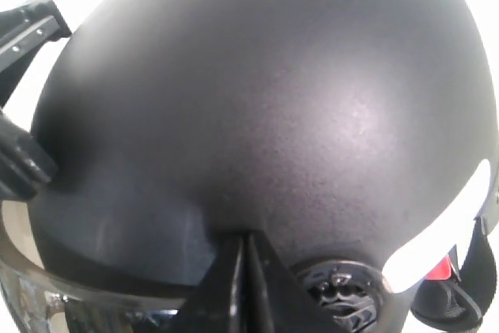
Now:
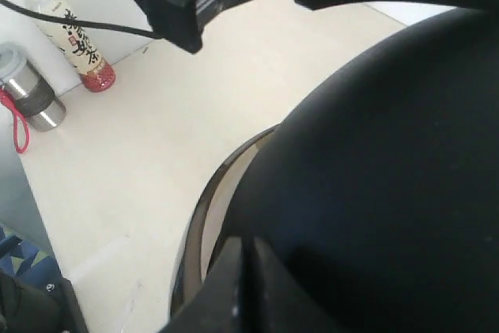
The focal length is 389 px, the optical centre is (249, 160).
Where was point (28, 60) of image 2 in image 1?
out of view
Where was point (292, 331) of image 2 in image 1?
on the gripper
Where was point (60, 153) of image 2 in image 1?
out of view
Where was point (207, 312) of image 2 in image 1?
on the gripper
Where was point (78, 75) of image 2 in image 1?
out of view
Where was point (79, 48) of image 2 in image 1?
out of view
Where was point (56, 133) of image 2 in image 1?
out of view
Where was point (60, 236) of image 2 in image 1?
out of view
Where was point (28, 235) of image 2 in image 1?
out of view
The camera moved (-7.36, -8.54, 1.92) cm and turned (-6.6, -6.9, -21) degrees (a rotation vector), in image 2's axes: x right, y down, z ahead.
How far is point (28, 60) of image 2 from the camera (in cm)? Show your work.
In image 1: out of view, so can't triangulate
Estimated depth ≈ 77.4 cm
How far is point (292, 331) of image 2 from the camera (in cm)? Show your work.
In image 1: it moves with the camera, so can't triangulate
Estimated depth ≈ 7.0 cm
